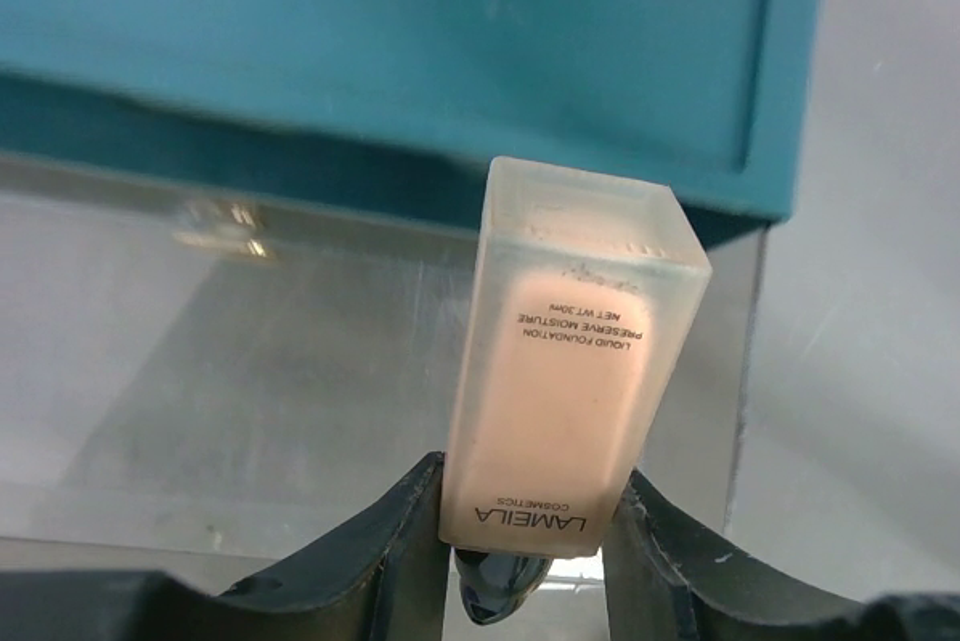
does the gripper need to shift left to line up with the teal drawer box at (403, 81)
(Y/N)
Y

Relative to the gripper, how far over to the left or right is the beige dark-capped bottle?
0.7 centimetres to the right

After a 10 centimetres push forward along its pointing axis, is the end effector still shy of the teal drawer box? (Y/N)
N

